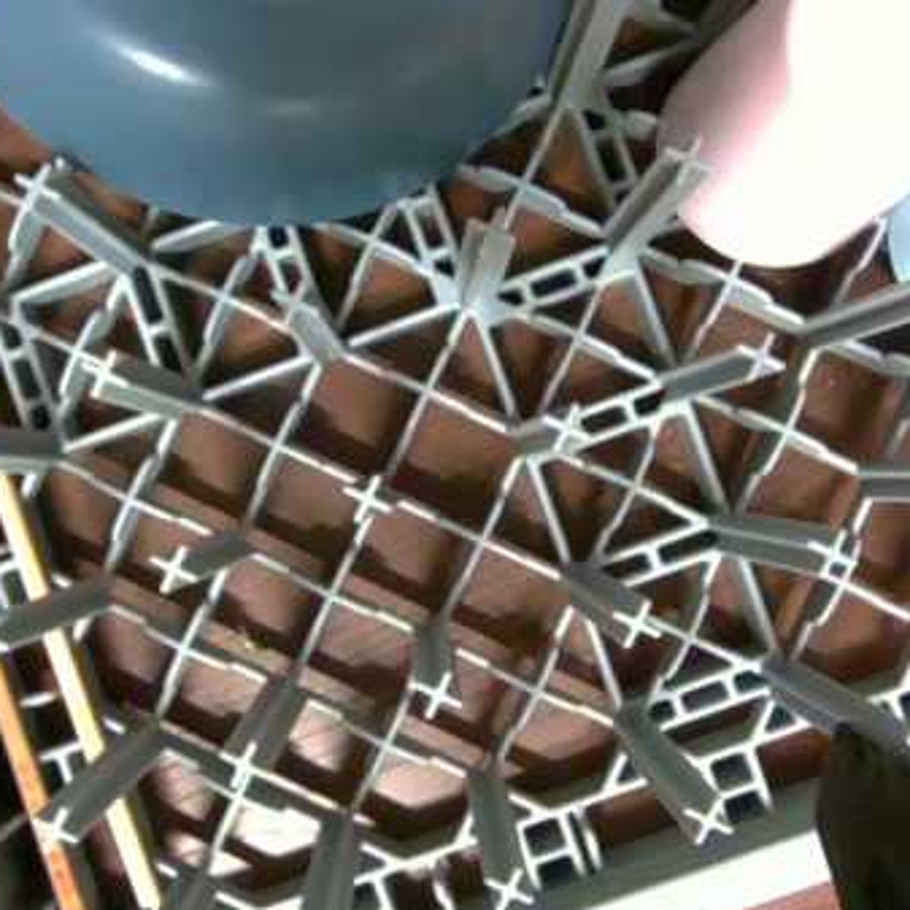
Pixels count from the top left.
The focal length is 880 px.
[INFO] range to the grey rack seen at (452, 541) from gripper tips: 221 millimetres
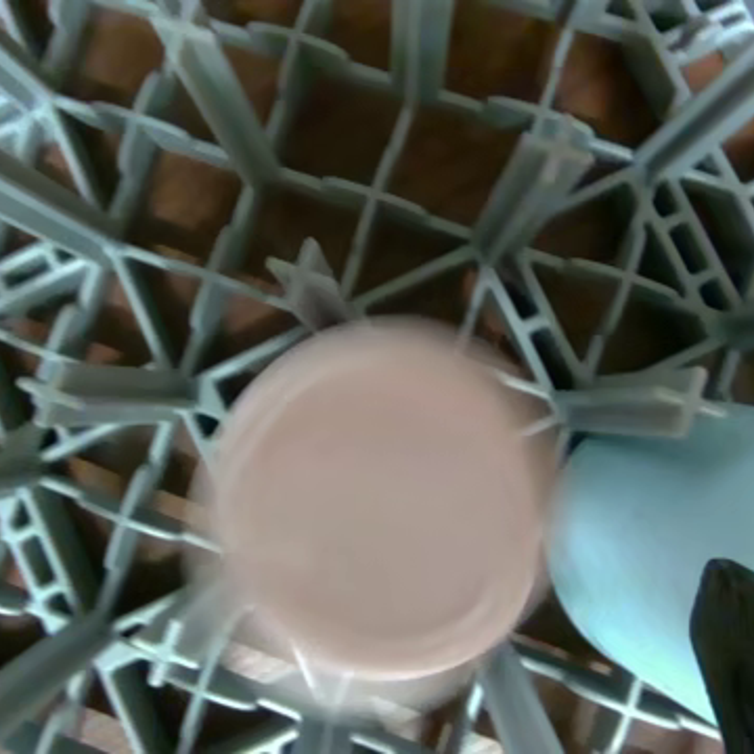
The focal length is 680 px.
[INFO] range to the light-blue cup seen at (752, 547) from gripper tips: 72 millimetres
